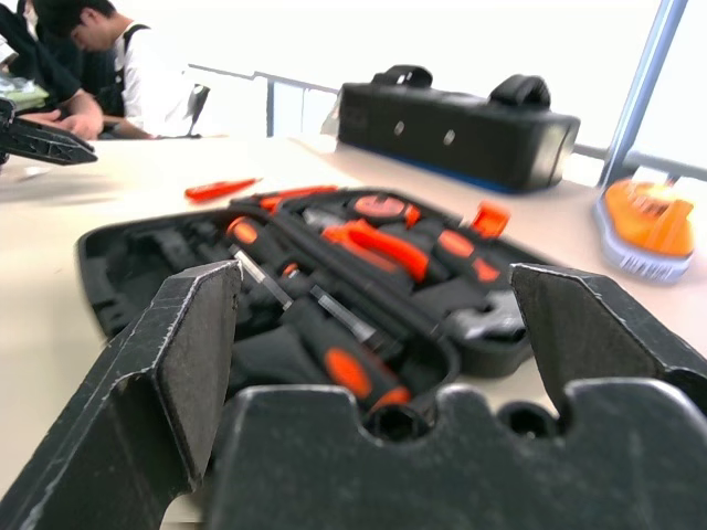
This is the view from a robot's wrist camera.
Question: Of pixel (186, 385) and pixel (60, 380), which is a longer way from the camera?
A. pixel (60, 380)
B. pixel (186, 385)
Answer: A. pixel (60, 380)

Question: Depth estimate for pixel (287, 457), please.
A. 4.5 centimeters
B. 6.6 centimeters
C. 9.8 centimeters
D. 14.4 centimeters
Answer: A. 4.5 centimeters

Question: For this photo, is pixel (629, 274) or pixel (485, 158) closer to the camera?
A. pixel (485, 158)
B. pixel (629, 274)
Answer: B. pixel (629, 274)

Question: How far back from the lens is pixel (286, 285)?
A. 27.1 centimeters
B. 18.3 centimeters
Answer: A. 27.1 centimeters

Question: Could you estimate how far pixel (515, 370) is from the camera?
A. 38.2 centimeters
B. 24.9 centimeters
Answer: B. 24.9 centimeters

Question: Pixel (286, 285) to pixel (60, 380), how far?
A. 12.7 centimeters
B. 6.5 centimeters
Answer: A. 12.7 centimeters

